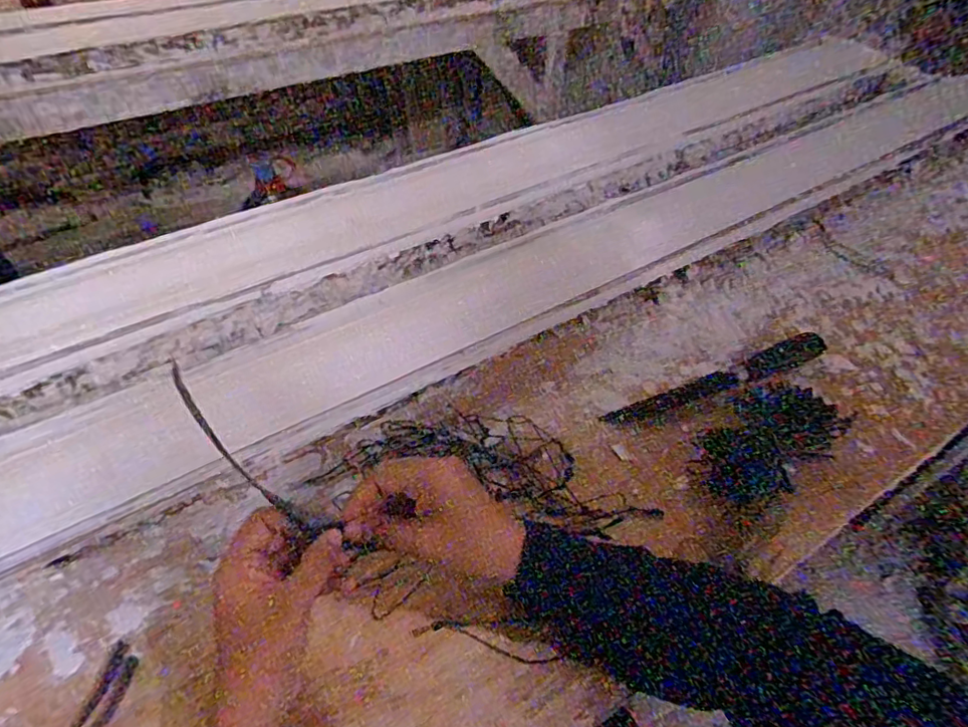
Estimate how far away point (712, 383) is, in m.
0.55
